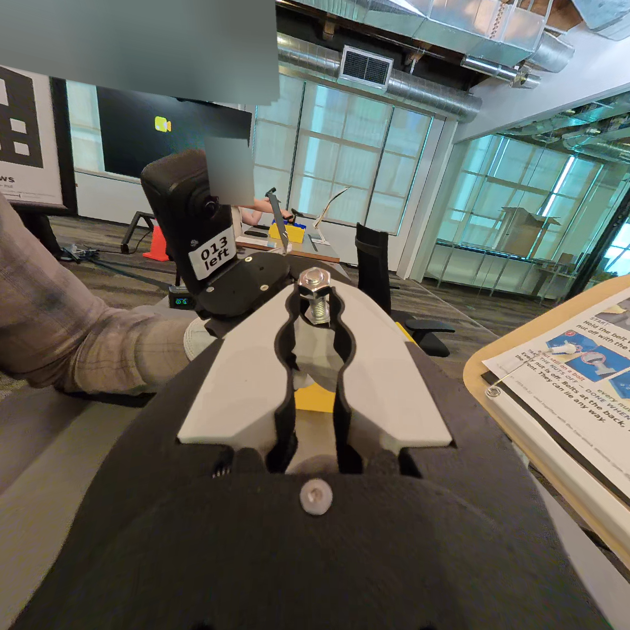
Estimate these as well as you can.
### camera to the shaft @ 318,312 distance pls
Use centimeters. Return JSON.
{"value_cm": 14.8}

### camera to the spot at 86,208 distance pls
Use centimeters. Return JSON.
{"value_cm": 451.6}

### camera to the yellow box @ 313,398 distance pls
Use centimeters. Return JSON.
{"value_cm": 42.3}

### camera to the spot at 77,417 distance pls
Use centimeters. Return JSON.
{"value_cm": 34.6}

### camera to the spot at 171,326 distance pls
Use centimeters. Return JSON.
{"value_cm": 27.5}

